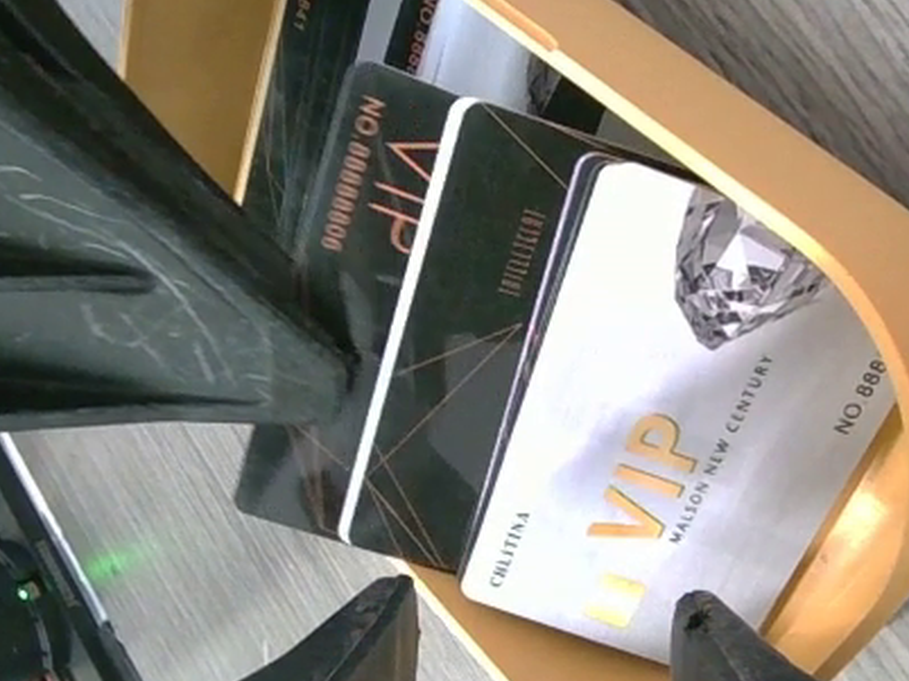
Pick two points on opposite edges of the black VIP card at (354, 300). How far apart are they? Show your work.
Physical size ≈ 1.6 cm
Endpoints: (302, 286), (392, 311)
Size in the image = sqrt((392 - 302)^2 + (311 - 286)^2) = 93 px
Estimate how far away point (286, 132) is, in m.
0.205
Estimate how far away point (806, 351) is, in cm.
15.0
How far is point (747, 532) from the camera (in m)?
0.168
